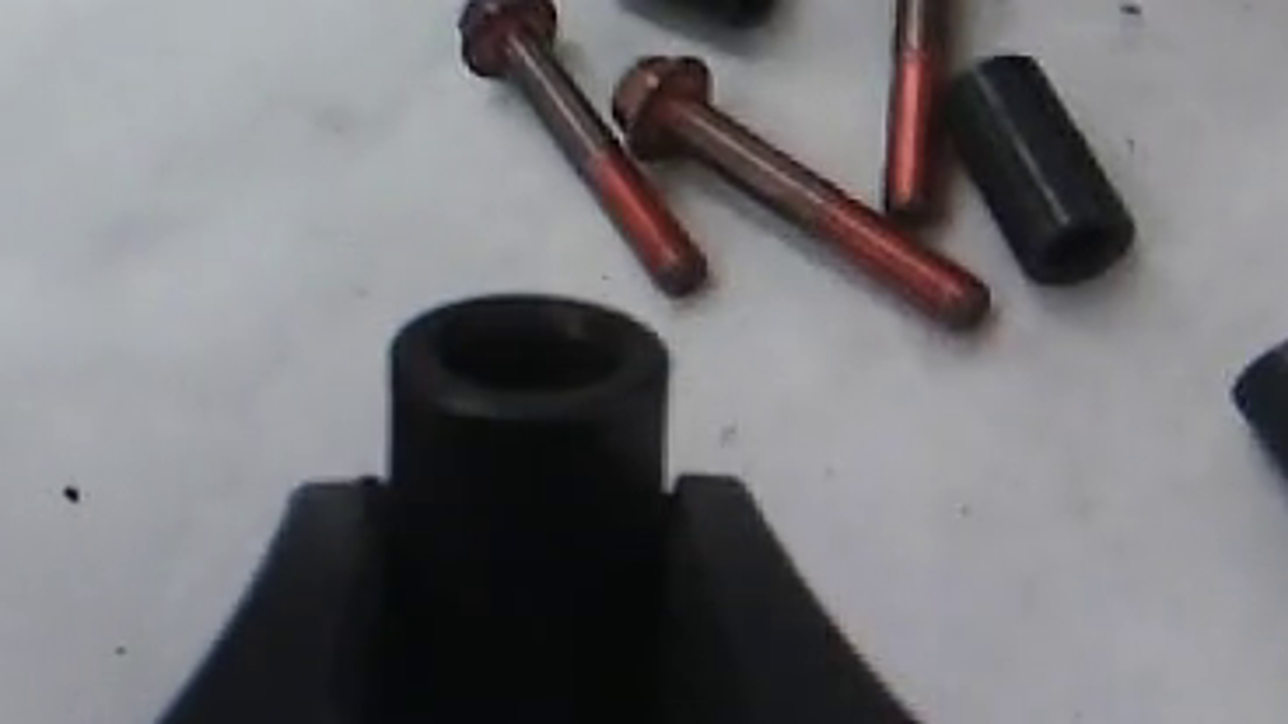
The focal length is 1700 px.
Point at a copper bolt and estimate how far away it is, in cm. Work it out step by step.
Location: (666, 99)
Endpoints: (621, 82), (985, 283)
Size in pixels = sqrt((985 - 621)^2 + (283 - 82)^2) = 416 px
True size: about 7.3 cm
Distance from the camera = focal length * true size / size in pixels = 1700 * 7.3 / 416 = 29.8 cm
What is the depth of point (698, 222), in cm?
30.2
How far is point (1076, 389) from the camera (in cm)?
26.0
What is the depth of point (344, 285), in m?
0.326
